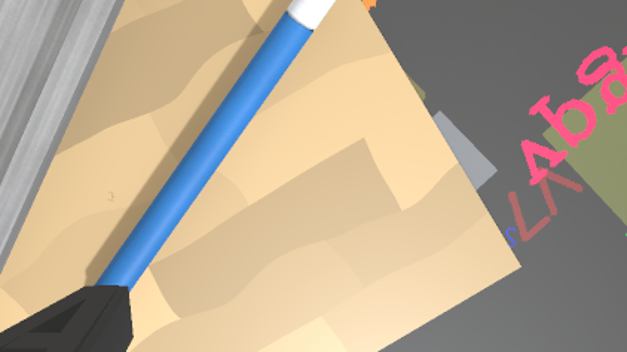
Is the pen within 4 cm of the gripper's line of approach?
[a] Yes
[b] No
[b] No
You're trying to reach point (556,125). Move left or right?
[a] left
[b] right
[b] right
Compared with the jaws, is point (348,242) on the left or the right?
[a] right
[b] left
[b] left
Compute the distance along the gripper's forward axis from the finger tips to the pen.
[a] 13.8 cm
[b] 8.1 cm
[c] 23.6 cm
[a] 13.8 cm
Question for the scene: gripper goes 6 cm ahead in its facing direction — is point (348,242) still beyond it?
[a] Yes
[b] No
[a] Yes
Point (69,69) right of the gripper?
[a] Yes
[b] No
[b] No
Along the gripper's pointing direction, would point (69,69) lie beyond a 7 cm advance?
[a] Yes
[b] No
[a] Yes
